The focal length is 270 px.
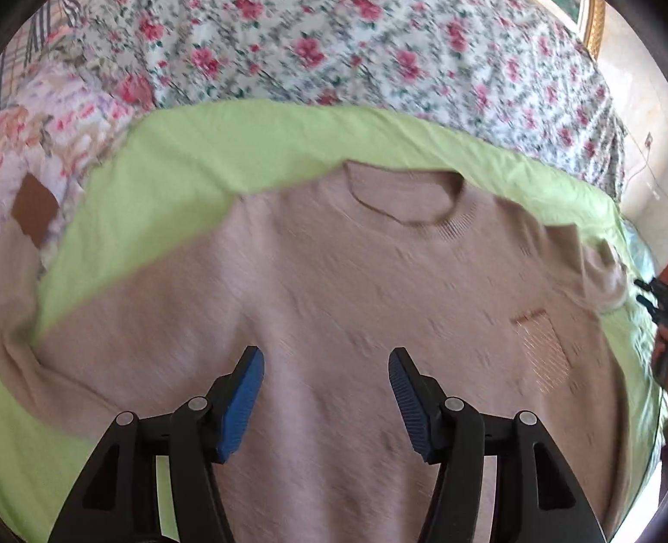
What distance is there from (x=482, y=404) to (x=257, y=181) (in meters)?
0.302

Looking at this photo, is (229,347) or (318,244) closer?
(229,347)

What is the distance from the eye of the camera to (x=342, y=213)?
0.261 m

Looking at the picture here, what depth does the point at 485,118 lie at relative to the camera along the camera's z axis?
366 millimetres

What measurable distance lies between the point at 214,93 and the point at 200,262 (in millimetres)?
280

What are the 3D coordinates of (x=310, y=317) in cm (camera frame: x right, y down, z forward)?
(-1.7, 3.4, 19.3)

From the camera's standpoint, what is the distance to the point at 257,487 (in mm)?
120

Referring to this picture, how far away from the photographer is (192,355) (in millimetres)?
167

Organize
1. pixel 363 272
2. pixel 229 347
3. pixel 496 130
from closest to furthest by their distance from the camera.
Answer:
pixel 229 347 → pixel 363 272 → pixel 496 130

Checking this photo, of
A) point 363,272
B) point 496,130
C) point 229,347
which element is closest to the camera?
point 229,347

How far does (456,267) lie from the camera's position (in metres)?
0.251

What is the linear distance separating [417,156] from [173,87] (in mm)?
374

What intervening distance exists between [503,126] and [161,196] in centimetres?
56.7

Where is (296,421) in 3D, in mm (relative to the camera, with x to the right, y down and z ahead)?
(-24, 96, 149)

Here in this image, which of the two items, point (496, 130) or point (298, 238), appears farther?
point (496, 130)

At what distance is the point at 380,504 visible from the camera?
12.2 centimetres

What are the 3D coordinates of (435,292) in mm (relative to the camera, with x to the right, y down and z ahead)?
(91, 18, 225)

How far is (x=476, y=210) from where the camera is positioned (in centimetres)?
29.5

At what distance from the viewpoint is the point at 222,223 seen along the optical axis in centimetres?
22.3

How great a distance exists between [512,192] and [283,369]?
0.423m

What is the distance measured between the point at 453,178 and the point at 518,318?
7.54 inches

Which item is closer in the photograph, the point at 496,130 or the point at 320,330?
the point at 320,330

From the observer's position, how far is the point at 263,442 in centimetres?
13.8
